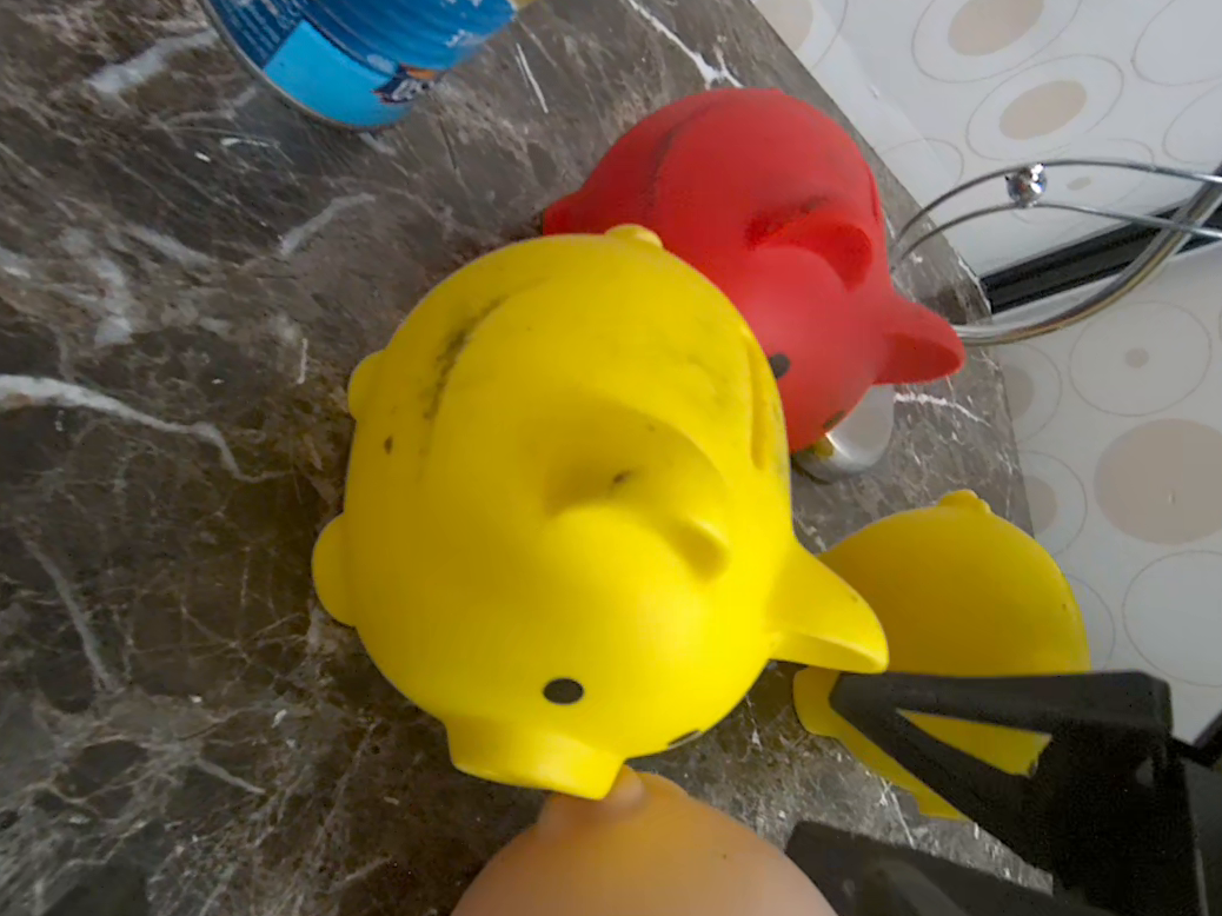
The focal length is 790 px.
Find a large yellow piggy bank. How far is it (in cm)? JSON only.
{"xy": [571, 577], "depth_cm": 13.6}
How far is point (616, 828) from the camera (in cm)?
16.9
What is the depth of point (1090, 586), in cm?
72.2
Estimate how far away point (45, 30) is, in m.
0.18
